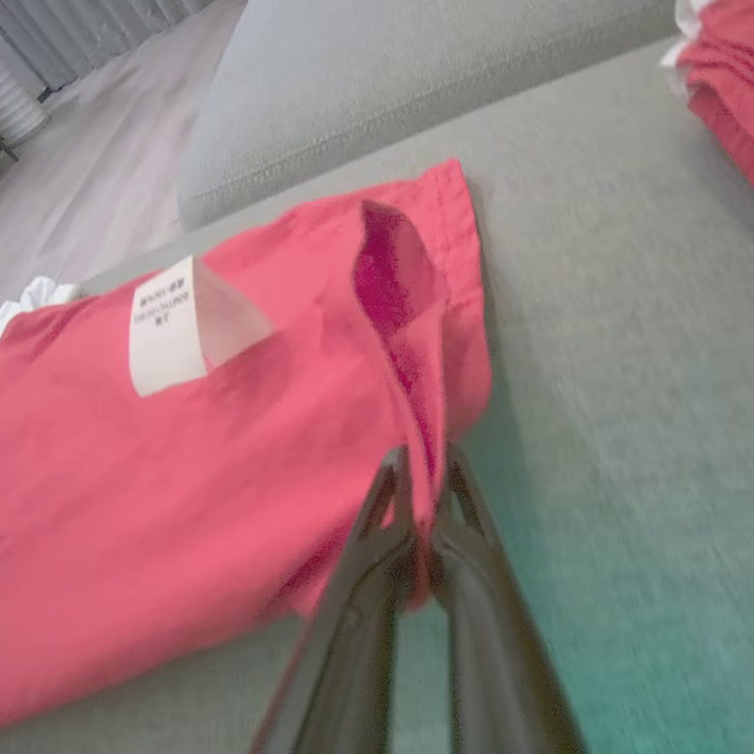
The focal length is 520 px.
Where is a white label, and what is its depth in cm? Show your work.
Pixel: (167, 362)
Edges: (156, 276), (170, 386)
Span in the image = √((170 − 156)² + (386 − 276)²) = 111 px
Actual span ≈ 3.1 cm
Depth = focal length × actual span / span in the image = 520 × 3.1 / 111 = 14.5 cm
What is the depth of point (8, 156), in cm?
252.5
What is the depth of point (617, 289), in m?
0.17
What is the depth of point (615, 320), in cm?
16.7
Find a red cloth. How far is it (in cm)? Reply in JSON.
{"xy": [106, 525], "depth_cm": 16.8}
